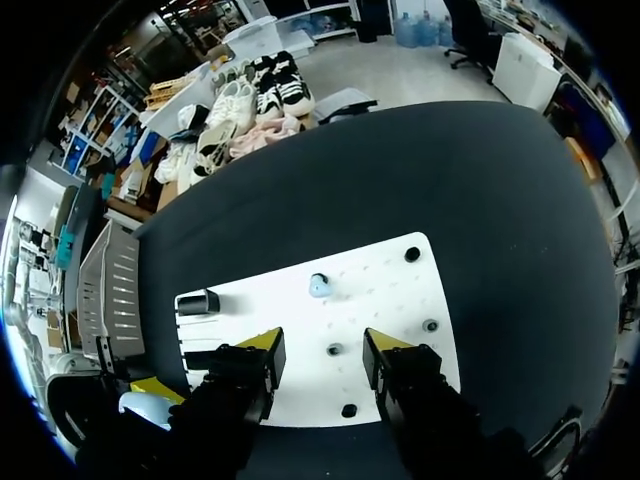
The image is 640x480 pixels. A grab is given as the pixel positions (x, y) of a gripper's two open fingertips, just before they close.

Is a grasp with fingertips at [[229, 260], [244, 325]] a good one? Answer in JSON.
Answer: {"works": false, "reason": "slips"}

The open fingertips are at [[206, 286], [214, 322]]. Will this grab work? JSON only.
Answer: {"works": true}

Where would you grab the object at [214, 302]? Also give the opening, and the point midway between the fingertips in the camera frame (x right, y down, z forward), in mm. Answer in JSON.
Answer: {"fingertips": [[203, 287], [208, 325]], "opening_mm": 42, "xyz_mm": [-129, 60, 198]}

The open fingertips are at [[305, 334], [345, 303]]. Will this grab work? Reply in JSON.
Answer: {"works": false, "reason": "slips"}

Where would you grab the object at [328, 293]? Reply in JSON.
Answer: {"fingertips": [[308, 301], [342, 276]]}

